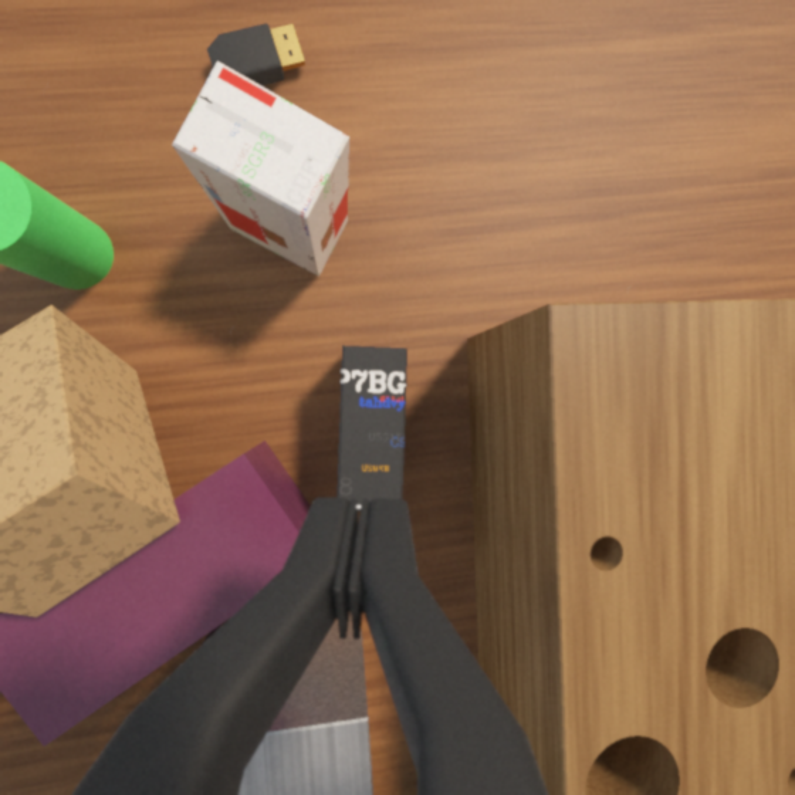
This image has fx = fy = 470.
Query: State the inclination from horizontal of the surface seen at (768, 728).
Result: 0°
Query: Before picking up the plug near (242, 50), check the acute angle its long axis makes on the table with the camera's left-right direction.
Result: 18°
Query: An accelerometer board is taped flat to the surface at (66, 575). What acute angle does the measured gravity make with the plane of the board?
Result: 39°
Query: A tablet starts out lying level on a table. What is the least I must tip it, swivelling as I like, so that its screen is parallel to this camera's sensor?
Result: 7°
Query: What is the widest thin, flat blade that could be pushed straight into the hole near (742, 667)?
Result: 21 mm
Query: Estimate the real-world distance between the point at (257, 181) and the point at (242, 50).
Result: 91 mm
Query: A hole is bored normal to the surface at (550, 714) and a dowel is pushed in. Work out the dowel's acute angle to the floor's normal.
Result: 90°
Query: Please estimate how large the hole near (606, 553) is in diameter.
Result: 9 mm
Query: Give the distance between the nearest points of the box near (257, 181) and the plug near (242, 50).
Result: 32 mm
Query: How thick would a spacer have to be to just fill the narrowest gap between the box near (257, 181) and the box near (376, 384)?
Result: 32 mm
